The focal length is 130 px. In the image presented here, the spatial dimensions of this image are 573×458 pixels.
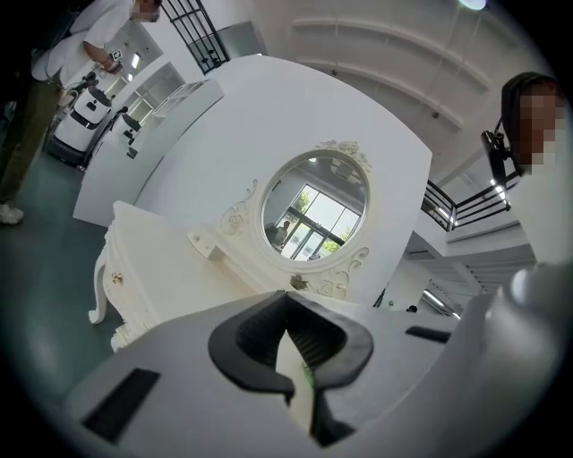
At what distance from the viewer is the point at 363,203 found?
1.860 ft

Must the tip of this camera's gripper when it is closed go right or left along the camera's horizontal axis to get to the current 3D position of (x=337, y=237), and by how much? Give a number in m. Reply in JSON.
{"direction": "right", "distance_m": 0.220}

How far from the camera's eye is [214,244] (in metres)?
0.498

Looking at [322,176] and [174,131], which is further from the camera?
[174,131]

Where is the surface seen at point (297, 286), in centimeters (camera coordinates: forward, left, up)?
(44.8, -4.3, -21.4)

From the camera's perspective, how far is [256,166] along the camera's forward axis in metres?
0.686

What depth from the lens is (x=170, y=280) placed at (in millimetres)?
267

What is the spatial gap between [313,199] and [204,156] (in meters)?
0.874

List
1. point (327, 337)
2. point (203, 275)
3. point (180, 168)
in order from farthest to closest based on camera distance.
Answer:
point (180, 168) → point (203, 275) → point (327, 337)

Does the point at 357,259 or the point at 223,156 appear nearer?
the point at 357,259

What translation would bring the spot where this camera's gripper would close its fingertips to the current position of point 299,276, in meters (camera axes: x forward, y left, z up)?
(0.354, -0.043, -0.129)

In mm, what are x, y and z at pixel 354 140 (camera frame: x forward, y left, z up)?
(613, -372, 463)

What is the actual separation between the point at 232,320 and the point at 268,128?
99.5 cm

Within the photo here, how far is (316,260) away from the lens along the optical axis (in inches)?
20.34

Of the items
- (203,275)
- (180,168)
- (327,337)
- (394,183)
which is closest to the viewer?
(327,337)

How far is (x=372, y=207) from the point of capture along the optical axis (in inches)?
20.55

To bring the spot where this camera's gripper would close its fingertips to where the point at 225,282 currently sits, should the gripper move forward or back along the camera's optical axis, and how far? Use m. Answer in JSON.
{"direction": "forward", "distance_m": 0.336}

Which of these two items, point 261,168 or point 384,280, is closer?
point 384,280

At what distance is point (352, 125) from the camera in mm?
645

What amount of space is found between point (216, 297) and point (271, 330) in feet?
1.142

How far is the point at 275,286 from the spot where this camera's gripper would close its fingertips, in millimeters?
407

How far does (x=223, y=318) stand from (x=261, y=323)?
0.082ft

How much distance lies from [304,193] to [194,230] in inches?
20.98

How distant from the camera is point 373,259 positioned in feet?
1.665

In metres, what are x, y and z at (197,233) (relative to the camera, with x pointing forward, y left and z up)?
(0.511, 0.372, -0.033)

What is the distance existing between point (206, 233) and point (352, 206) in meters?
0.650

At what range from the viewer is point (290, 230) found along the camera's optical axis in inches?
24.17
